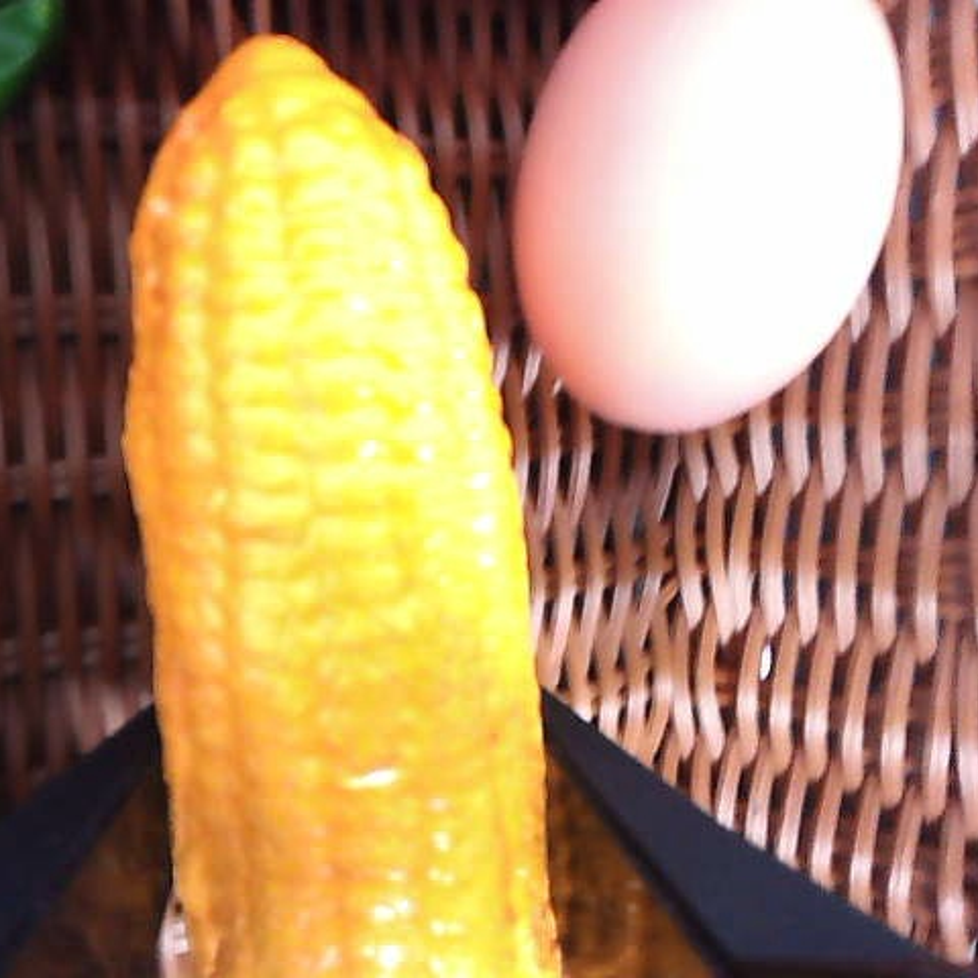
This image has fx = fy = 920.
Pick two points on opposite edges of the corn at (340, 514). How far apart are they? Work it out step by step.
Actual span: about 3.7 cm
Edges: (143, 538), (517, 494)
Span in pixels = sqrt((517 - 143)^2 + (538 - 494)^2) = 377 px
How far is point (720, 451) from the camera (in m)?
0.143
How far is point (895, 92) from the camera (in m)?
0.107
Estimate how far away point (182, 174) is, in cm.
8.9
